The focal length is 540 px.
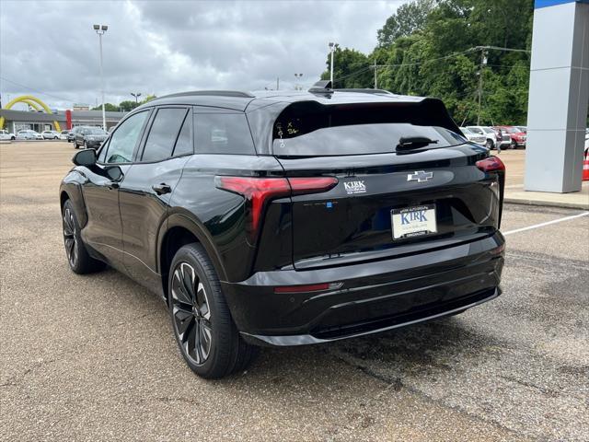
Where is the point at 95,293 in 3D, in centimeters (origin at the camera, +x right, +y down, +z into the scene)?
(-184, 67, 502)

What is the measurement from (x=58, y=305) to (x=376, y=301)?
3.13 meters

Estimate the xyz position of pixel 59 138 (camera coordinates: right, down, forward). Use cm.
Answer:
(-3397, -1190, 7844)

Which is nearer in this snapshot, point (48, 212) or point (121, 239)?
point (121, 239)

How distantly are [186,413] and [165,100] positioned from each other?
2.35 m

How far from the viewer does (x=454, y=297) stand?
318cm

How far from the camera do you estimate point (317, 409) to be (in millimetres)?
2904

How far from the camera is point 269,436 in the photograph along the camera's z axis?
2.66m

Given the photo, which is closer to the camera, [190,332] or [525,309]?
[190,332]

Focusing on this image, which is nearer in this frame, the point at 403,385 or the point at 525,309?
the point at 403,385

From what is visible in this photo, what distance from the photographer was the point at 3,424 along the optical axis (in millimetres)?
2811

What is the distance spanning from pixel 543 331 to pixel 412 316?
1.44 meters

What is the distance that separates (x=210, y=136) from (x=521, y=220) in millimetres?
6557

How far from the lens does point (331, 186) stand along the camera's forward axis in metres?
2.75

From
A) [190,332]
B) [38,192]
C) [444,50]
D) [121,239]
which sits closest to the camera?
[190,332]

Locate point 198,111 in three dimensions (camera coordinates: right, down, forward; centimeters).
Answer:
(-65, -73, 365)

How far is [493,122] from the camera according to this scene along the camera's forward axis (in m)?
52.1

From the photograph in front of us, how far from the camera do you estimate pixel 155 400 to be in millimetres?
3037

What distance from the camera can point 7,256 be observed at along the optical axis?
256 inches

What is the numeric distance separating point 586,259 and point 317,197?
14.9 feet

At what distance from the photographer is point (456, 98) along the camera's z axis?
5669 cm

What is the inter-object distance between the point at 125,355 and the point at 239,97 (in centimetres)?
187

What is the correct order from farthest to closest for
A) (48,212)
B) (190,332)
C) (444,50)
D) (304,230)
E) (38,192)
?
(444,50)
(38,192)
(48,212)
(190,332)
(304,230)
